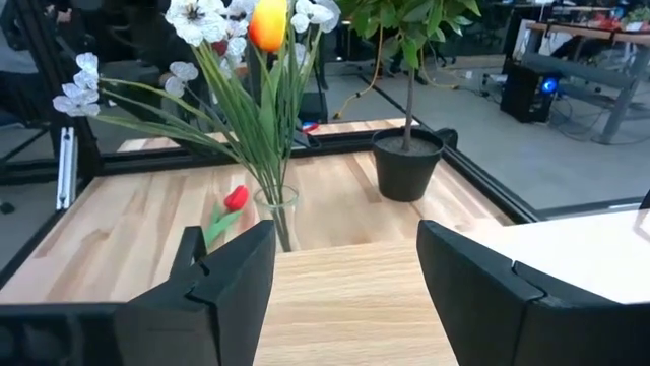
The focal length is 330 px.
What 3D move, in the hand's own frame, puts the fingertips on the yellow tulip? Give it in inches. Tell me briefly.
2.3 inches left, 3.0 inches up and 8.1 inches forward, gripper frame.

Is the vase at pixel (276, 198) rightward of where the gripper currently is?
nope

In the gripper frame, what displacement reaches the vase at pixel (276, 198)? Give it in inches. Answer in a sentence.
Move the gripper 2.3 inches left, 3.2 inches down and 8.6 inches forward.

